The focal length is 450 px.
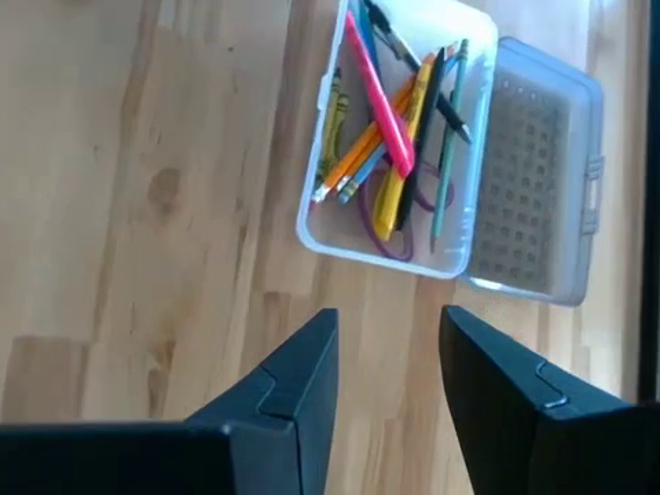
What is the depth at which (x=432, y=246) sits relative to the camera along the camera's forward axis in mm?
357

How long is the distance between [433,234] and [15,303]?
0.287 meters

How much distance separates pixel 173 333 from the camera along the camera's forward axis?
29.5 cm

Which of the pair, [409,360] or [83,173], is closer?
[83,173]

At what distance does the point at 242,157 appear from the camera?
1.046 feet

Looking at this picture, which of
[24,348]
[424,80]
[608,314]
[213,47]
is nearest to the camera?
[24,348]

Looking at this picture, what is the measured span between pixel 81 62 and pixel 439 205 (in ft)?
0.880

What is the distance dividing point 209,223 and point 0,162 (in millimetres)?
124

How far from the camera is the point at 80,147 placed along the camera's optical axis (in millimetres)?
283

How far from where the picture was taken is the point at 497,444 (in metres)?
0.072

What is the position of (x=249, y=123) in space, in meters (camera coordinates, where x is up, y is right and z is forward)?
(0.089, -0.057, 0.322)

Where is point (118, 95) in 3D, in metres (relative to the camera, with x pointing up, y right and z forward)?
(0.098, -0.137, 0.292)

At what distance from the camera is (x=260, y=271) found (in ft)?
1.043

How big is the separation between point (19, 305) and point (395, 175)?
255 mm

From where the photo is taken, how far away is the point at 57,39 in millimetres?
281

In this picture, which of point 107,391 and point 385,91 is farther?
point 385,91

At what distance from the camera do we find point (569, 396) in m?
0.061
